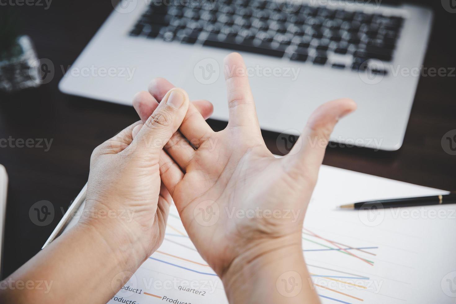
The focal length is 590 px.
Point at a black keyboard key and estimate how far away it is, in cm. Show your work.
Pixel: (244, 46)
Endpoints: (206, 39), (284, 52)
Size in pixels = √((284 − 206)² + (52 − 39)²) = 79 px
True size ≈ 8.7 cm
Depth = focal length × true size / size in pixels = 590 × 8.7 / 79 = 65.0 cm
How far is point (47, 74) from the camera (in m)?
0.67
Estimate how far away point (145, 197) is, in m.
0.52
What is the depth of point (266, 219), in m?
0.47
